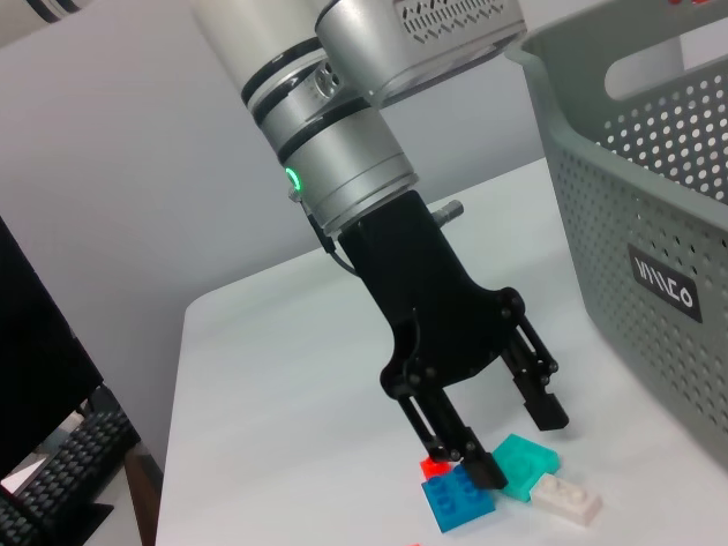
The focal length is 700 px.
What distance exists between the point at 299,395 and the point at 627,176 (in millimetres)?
327

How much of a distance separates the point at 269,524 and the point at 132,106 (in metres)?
0.464

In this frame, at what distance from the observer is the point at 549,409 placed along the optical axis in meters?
0.388

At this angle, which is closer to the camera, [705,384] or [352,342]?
[705,384]

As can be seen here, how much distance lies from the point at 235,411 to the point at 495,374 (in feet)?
0.696

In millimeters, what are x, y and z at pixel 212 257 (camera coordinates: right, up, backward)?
(-173, 17, -801)

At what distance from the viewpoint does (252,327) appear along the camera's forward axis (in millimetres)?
684

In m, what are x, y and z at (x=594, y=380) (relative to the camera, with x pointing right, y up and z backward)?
(0.148, -0.069, -0.449)

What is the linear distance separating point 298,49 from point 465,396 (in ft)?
0.849

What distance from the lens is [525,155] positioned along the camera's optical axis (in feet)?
2.785

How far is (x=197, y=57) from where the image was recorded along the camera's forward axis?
2.335 feet

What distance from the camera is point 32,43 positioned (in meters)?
0.676

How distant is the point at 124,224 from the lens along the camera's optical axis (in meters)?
0.764

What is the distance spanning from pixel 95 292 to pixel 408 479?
49.7 cm

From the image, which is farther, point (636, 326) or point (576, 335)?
point (576, 335)

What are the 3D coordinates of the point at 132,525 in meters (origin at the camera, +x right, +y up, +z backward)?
(-0.272, -0.297, -0.828)

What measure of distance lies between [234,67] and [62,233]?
1.585ft

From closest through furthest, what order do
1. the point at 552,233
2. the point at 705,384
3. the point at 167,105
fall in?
the point at 705,384 → the point at 552,233 → the point at 167,105

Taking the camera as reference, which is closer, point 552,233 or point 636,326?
point 636,326

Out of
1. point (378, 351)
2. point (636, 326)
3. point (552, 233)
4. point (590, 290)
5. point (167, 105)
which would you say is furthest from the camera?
point (167, 105)

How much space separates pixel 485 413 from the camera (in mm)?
457

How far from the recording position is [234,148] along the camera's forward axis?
0.757 meters

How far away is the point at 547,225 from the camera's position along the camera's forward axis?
65.6 centimetres
